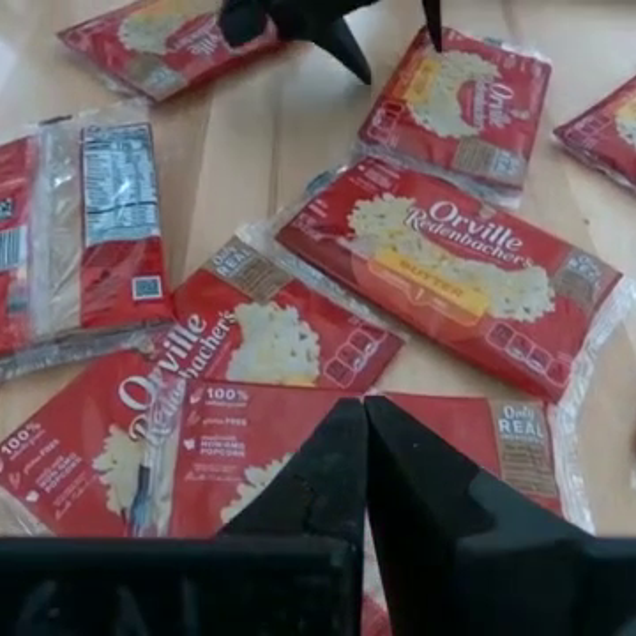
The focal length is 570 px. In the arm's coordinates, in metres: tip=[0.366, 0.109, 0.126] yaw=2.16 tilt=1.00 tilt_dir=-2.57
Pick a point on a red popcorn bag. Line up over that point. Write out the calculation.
Red popcorn bag: at (451, 122)
Going straight down, the gripper lands at: (323, 576)
Gap right in the picture ≈ 0.087 m
Gap up in the picture ≈ 0.269 m
Picture right, in the arm's axes = (cos(yaw), sin(yaw)) = (cos(2.16), sin(2.16)) = (-0.556, 0.831)
Picture up, in the arm's axes = (-sin(yaw), cos(yaw)) = (-0.831, -0.556)
Move = gap right × picture right + gap up × picture up = 0.087 × (-0.556, 0.831) + 0.269 × (-0.831, -0.556) = (-0.272, -0.077) m
Target = tip + move = (0.366, 0.109) + (-0.272, -0.077) = (0.094, 0.032) m
Distance to move = √((-0.272)² + (-0.077)²) = 0.283 m
Lined up to begin with (within 0.02 m)? 0.283 ≥ 0.02, so no
